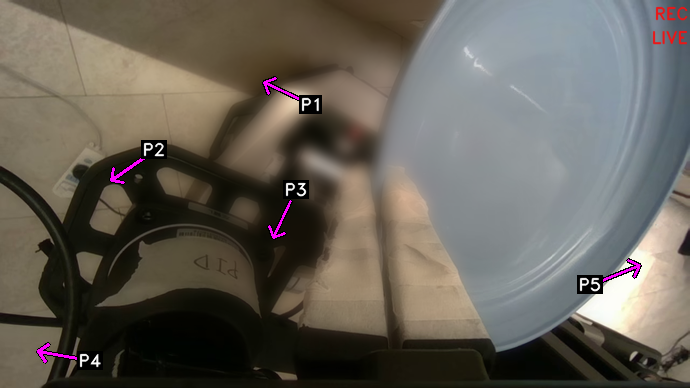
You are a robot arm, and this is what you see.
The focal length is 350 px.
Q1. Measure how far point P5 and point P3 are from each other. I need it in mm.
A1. 2570 millimeters.

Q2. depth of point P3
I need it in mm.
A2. 253 millimeters.

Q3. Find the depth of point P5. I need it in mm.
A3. 2054 millimeters.

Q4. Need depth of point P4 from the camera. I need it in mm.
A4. 1152 millimeters.

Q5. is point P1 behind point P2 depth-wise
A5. Yes.

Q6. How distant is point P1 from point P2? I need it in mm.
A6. 879 millimeters.

